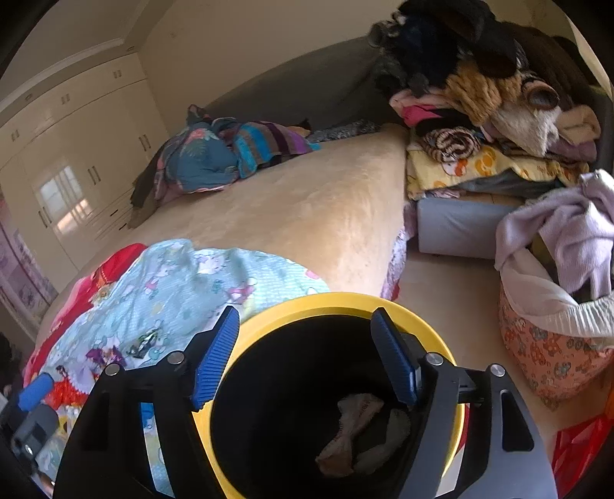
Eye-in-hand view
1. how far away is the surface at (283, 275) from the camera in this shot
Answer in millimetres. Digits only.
398
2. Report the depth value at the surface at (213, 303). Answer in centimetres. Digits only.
33.9
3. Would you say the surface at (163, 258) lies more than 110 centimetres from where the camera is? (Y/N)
N
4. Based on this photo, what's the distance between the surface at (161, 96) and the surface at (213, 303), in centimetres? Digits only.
329.8
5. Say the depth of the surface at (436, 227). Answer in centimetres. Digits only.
76.1
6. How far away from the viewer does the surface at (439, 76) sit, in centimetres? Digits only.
50.6
